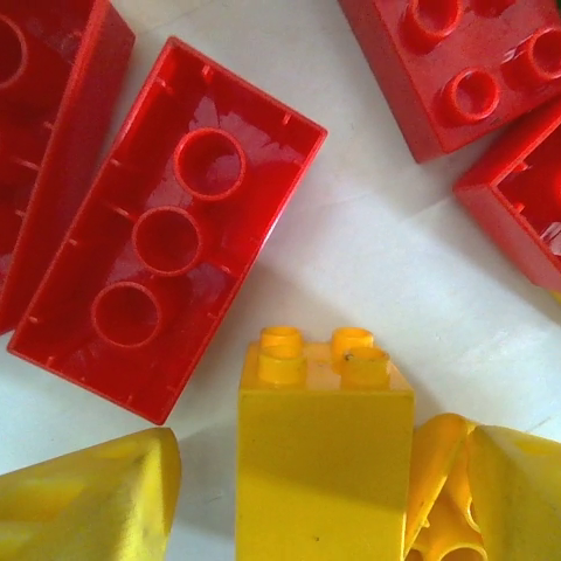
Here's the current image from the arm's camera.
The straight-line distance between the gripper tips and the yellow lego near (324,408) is 0.7 inches.
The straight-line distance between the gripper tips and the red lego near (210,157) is 2.5 inches.
